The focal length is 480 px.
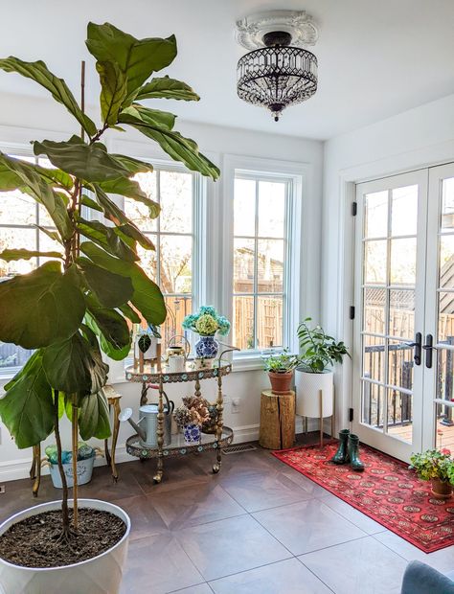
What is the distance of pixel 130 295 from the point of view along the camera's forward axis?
1051 millimetres

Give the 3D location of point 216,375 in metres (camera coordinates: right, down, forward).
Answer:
(-0.07, 0.57, 3.53)

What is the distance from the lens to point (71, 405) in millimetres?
1440

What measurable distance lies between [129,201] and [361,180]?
1927mm

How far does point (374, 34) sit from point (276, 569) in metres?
2.68

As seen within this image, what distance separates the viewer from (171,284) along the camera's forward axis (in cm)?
401

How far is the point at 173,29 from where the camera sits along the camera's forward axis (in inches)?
94.1

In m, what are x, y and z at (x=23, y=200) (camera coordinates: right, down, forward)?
(-1.48, -0.70, 3.52)

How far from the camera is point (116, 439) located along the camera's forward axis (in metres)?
3.43

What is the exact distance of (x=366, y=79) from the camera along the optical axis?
9.73ft

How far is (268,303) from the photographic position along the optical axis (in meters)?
4.39

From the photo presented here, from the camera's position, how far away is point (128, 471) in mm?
3535

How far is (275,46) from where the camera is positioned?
2410 millimetres

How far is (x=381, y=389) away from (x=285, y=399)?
0.78 m

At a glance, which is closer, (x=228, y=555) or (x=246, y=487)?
(x=228, y=555)

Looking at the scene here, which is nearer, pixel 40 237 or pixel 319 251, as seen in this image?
pixel 40 237

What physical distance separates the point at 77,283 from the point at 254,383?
10.9 feet

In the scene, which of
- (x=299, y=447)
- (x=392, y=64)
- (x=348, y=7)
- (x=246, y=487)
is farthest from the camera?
(x=299, y=447)

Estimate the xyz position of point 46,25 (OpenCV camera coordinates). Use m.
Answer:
(-0.88, -1.33, 2.36)

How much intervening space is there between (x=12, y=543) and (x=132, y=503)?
5.87ft

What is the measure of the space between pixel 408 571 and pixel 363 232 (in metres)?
3.11

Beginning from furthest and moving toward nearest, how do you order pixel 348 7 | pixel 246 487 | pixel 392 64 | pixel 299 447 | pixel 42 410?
pixel 299 447 > pixel 246 487 > pixel 392 64 > pixel 348 7 > pixel 42 410

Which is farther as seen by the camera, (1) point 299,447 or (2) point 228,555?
(1) point 299,447
